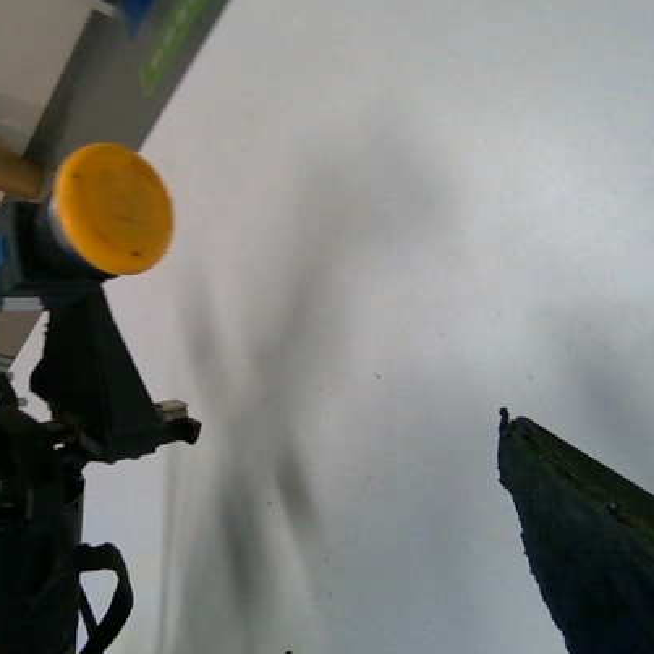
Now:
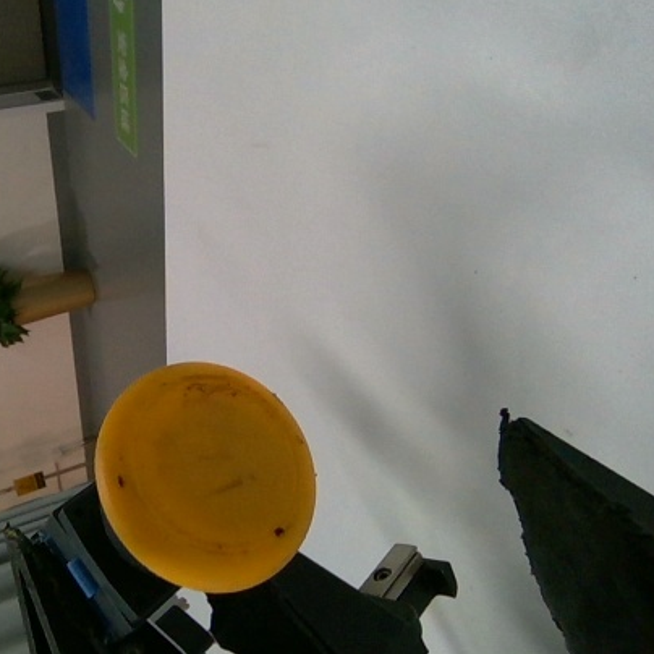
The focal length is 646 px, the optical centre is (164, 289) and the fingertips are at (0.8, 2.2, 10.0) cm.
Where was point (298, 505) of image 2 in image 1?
[152, 249]
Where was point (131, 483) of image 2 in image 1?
[80, 179]
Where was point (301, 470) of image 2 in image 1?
[163, 238]
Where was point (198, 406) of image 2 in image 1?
[131, 174]
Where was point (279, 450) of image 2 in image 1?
[157, 222]
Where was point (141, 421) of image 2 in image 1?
[101, 158]
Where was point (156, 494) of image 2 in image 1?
[88, 193]
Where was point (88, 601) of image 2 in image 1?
out of view
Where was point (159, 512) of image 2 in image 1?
[85, 202]
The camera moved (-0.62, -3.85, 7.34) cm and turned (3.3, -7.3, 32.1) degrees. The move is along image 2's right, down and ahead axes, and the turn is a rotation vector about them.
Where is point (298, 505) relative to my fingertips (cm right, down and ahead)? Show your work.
In image 1: (152, 249)
Lens distortion: small
Corrected for the turn = (152, 249) rotated by (-3.3, 7.3, -32.1) degrees = (221, 274)
Parallax in y = 274 - 505 = -231 px
Pixels from centre = 274 - 289 = -15 px
Depth = (focal length * move down - pixels from centre * move ahead) / parallax = (646 * (-3.85) - (-15) * 7.34) / (-231) = (-2487.1 - (-110.1)) / (-231) = -2377 / (-231) = 10.3 cm
Right of the camera = (x - centre x) * depth / focal length = (298 - 164) * 10.3 / 646 = 2.1 cm
Down from the camera = (y - centre y) * depth / focal length = (505 - 289) * 10.3 / 646 = 3.4 cm
From the fingertips = (right, down, depth) - fingertips = (2.1, 3.4, 10.3) - (0.8, 2.2, 10.0) = (1.3, 1.2, 0.3) cm
Is that point where the fingertips would close? maybe
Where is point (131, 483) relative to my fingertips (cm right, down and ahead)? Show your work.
In image 1: (80, 179)
Lens distortion: small
Corrected for the turn = (80, 179) rotated by (-3.3, 7.3, -32.1) degrees = (124, 254)
Parallax in y = 254 - 483 = -229 px
Pixels from centre = 254 - 289 = -35 px
Depth = (focal length * move down - pixels from centre * move ahead) / parallax = (646 * (-3.85) - (-35) * 7.34) / (-229) = (-2487.1 - (-256.9)) / (-229) = -2230.2 / (-229) = 9.7 cm
Right of the camera = (x - centre x) * depth / focal length = (131 - 164) * 9.7 / 646 = -0.5 cm
Down from the camera = (y - centre y) * depth / focal length = (483 - 289) * 9.7 / 646 = 2.9 cm
From the fingertips = (right, down, depth) - fingertips = (-0.5, 2.9, 9.7) - (0.8, 2.2, 10.0) = (-1.3, 0.7, -0.3) cm
Is that point where the fingertips would close? yes
